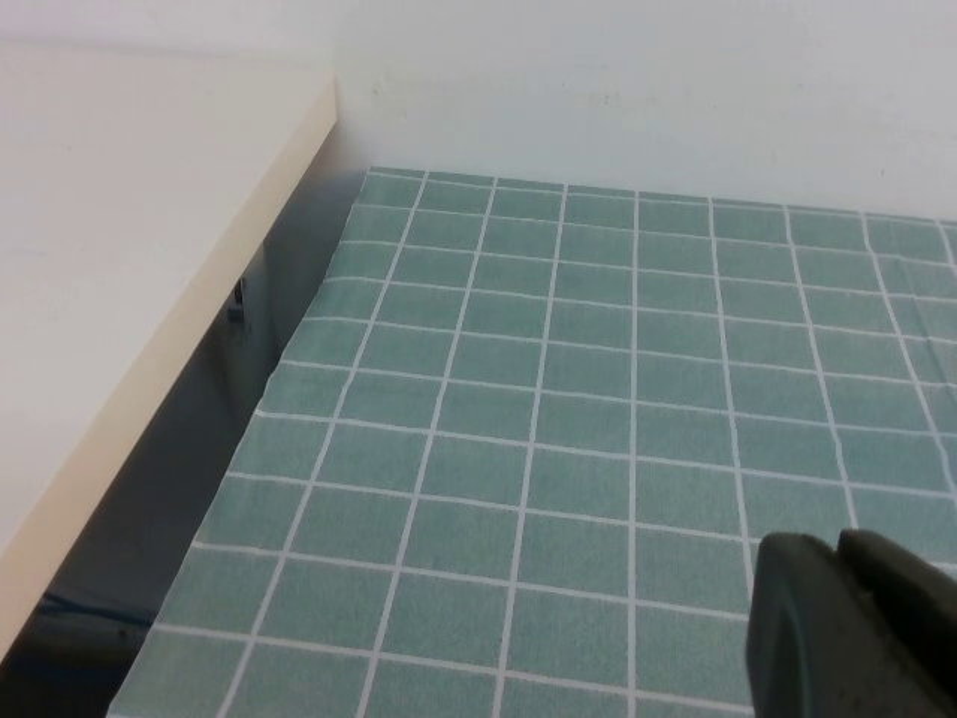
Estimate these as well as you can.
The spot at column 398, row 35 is 4 inches above the work surface.
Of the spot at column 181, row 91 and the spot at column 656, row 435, the spot at column 656, row 435 is lower.
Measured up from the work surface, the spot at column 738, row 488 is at 0 inches.
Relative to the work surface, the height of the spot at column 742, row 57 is 4 inches.
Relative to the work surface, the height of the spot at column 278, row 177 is 2 inches.
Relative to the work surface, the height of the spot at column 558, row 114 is 2 inches.
